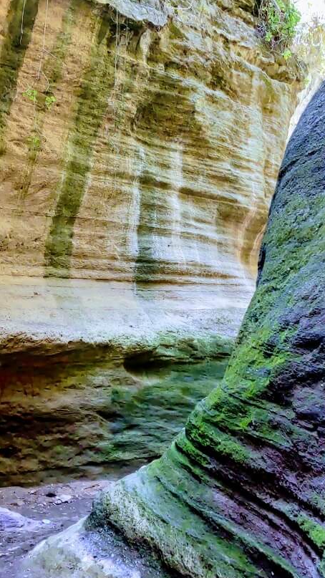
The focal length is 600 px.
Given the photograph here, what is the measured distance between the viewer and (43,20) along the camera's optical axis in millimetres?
6159

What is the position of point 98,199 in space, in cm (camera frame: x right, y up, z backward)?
(-73, 102, -682)

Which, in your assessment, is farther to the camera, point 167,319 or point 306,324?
point 167,319

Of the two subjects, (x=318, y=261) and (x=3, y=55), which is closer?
(x=318, y=261)

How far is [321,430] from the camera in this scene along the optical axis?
100 inches

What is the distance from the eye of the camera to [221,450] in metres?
3.11

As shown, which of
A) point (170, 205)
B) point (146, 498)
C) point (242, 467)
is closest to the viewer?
point (242, 467)

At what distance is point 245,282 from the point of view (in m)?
8.38

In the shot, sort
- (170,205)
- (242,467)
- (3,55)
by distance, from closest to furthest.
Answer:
(242,467) < (3,55) < (170,205)

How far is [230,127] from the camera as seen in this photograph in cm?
840

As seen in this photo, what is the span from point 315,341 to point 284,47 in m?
7.71

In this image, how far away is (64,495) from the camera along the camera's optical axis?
17.8 ft

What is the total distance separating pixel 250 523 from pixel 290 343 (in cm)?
85

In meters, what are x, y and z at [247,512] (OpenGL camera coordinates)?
(0.39, -1.03, -2.83)

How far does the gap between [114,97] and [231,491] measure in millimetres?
5150

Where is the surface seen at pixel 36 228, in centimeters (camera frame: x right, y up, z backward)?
(-131, 64, -630)

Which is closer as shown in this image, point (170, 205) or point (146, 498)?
point (146, 498)

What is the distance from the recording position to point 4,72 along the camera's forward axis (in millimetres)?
6005

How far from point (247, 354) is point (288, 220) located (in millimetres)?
1040

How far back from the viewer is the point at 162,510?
129 inches

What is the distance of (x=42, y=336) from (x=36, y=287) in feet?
2.38

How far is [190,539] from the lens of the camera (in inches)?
119

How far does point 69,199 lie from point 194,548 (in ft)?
14.4
